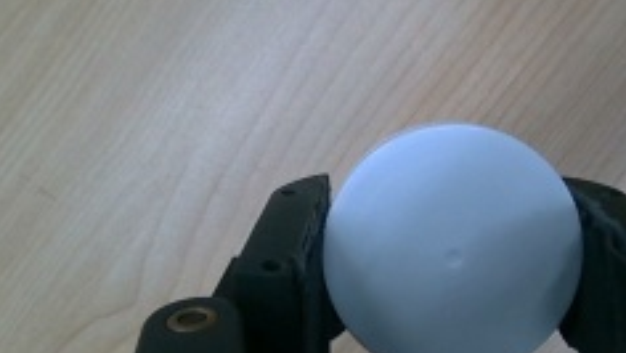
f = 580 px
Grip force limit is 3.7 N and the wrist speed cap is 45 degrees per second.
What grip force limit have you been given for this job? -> The grip force limit is 3.7 N.
Need the camera-distance difference: pixel 423,327 minus pixel 181,338. (in centimetres) -> 2.0 cm.
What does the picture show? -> A black gripper has a round, pale bluish-white object between its jaws, above a light wood-grain surface.
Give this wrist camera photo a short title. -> Gripper holding a round pale object
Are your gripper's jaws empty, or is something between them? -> Something is between the jaws: a smooth, round, pale object.
